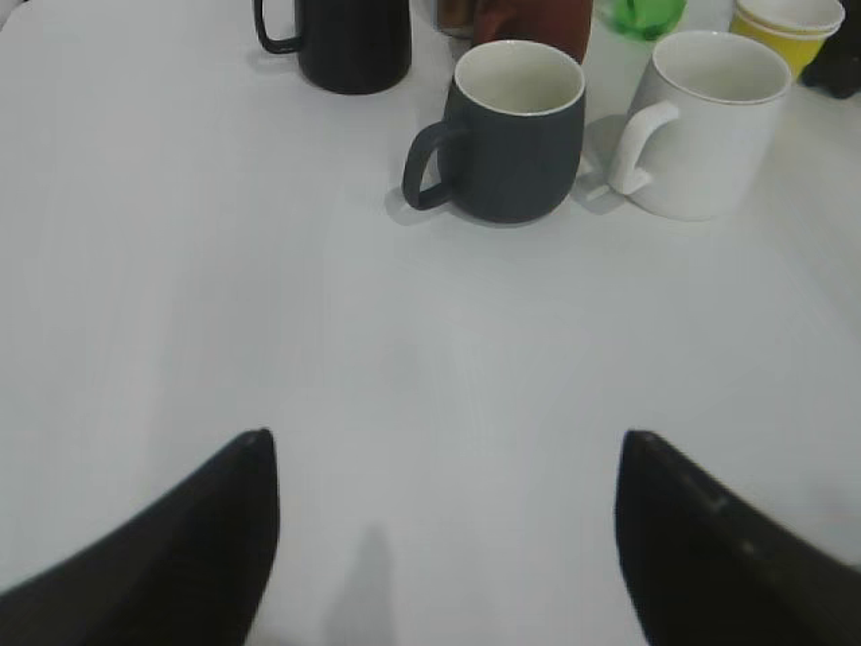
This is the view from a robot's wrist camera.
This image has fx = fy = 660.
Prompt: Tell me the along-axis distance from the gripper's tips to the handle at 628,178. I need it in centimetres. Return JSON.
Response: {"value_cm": 31.1}

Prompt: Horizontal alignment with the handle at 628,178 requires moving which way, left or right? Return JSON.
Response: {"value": "right"}

